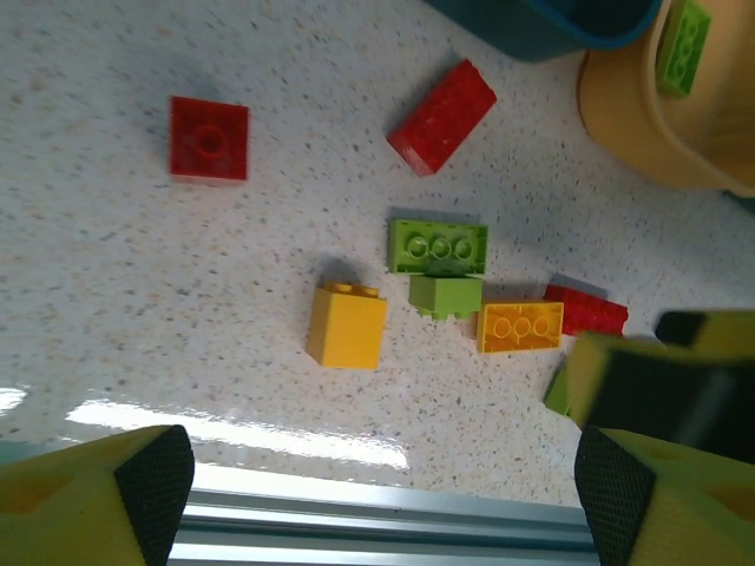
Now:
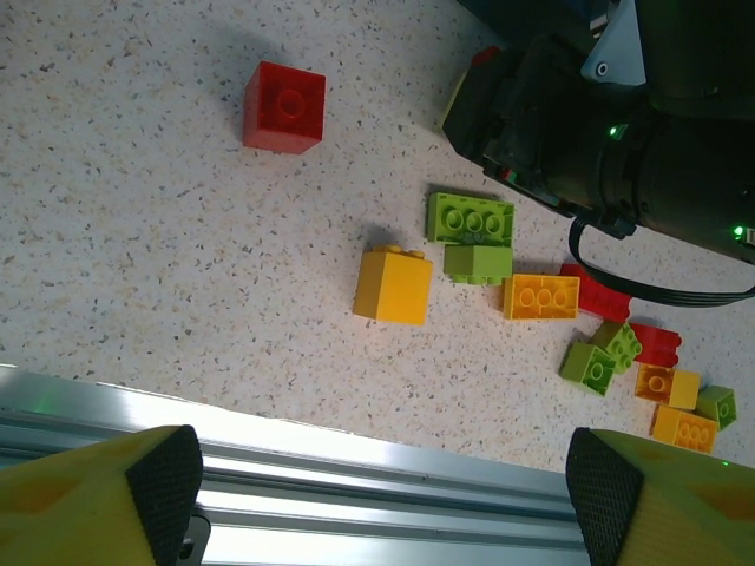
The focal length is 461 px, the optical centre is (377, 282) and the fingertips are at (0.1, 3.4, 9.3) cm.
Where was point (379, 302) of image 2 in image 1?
[325, 347]
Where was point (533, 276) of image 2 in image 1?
[509, 305]
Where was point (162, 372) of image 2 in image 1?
[93, 425]
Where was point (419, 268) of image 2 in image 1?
[371, 308]
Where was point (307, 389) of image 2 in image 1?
[256, 433]
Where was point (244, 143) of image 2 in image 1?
[173, 179]
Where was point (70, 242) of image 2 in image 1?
out of view
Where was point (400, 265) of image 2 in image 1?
[349, 306]
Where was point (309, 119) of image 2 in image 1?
[232, 156]
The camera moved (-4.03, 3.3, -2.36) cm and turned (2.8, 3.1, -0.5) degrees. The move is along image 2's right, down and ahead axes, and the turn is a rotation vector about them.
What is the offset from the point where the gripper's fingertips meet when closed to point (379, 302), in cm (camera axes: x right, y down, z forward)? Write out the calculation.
Same point in image 1: (325, 347)
Lens distortion: small
Corrected for the turn = (325, 347) rotated by (-2.8, -3.1, 0.5) degrees = (298, 370)
Disparity in x = 298 - 379 = -81 px
Pixels from centre = 298 - 377 = -79 px
Depth = (focal length * move right - pixels from centre * move ahead) / disparity = (461 * (-4.03) - (-79) * (-2.36)) / (-81) = (-1857.83 - 186.44) / (-81) = -2044.27 / (-81) = 25.2 cm
Right of the camera = (x - centre x) * depth / focal length = (379 - 377) * 25.2 / 461 = 0.1 cm
Down from the camera = (y - centre y) * depth / focal length = (302 - 282) * 25.2 / 461 = 1.1 cm
From the fingertips = (right, down, depth) - fingertips = (0.1, 1.1, 25.2) - (0.1, 3.4, 9.3) = (0.0, -2.3, 15.9) cm
Is that point where the fingertips would close? no
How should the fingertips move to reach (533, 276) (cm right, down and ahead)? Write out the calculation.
Same point in image 1: (509, 305)
Lens distortion: small
Corrected for the turn = (509, 305) rotated by (-2.8, -3.1, 0.5) degrees = (483, 328)
Disparity in y = 328 - 276 = 52 px
Pixels from centre = 328 - 282 = 46 px
Depth = (focal length * move down - pixels from centre * move ahead) / disparity = (461 * 3.3 - 46 * (-2.36)) / 52 = (1521.3 - (-108.56)) / 52 = 1629.86 / 52 = 31.3 cm
Right of the camera = (x - centre x) * depth / focal length = (533 - 377) * 31.3 / 461 = 10.6 cm
Down from the camera = (y - centre y) * depth / focal length = (276 - 282) * 31.3 / 461 = -0.4 cm
From the fingertips = (right, down, depth) - fingertips = (10.6, -0.4, 31.3) - (0.1, 3.4, 9.3) = (10.5, -3.8, 22.0) cm
Is that point where the fingertips would close? no
